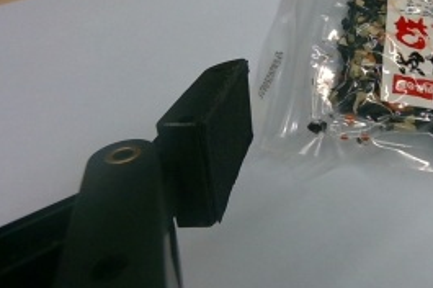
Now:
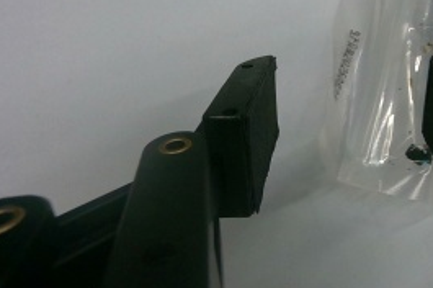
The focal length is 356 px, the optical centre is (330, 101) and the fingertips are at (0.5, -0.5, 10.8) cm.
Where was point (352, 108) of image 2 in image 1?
[274, 103]
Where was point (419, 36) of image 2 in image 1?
[320, 50]
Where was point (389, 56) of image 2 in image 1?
[299, 66]
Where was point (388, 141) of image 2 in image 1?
[295, 121]
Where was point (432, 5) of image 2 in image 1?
[331, 27]
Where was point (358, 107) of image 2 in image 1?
[278, 101]
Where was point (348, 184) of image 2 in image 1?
[268, 150]
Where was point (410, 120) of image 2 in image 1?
[312, 107]
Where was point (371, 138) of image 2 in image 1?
[285, 120]
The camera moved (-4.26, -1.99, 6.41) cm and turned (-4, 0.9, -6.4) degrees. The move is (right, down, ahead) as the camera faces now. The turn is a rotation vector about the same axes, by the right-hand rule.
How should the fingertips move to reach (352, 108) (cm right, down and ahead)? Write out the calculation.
Match in image 1: (274, 103)
Lens distortion: small
Corrected for the turn = (274, 103) rotated by (4, -0.9, 6.4) degrees = (270, 72)
Shift in x = 270 - 352 = -82 px
Pixels from centre = 270 - 330 = -60 px
Depth = (focal length * move right - pixels from centre * move ahead) / shift = (356 * (-4.26) - (-60) * 6.41) / (-82) = (-1516.56 - (-384.6)) / (-82) = -1131.96 / (-82) = 13.8 cm
Right of the camera = (x - centre x) * depth / focal length = (352 - 330) * 13.8 / 356 = 0.9 cm
Down from the camera = (y - centre y) * depth / focal length = (108 - 101) * 13.8 / 356 = 0.3 cm
Offset = (right, down, depth) - fingertips = (0.9, 0.3, 13.8) - (0.5, -0.5, 10.8) = (0.4, 0.8, 3.0) cm
Between the fingers? no
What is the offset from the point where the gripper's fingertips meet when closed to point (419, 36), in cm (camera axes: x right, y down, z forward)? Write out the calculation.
Match in image 1: (320, 50)
Lens distortion: small
Corrected for the turn = (320, 50) rotated by (4, -0.9, 6.4) degrees = (321, 23)
Shift in x = 321 - 419 = -98 px
Pixels from centre = 321 - 330 = -9 px
Depth = (focal length * move right - pixels from centre * move ahead) / shift = (356 * (-4.26) - (-9) * 6.41) / (-98) = (-1516.56 - (-57.69)) / (-98) = -1458.87 / (-98) = 14.9 cm
Right of the camera = (x - centre x) * depth / focal length = (419 - 330) * 14.9 / 356 = 3.7 cm
Down from the camera = (y - centre y) * depth / focal length = (36 - 101) * 14.9 / 356 = -2.7 cm
Offset = (right, down, depth) - fingertips = (3.7, -2.7, 14.9) - (0.5, -0.5, 10.8) = (3.2, -2.2, 4.1) cm
Between the fingers? no
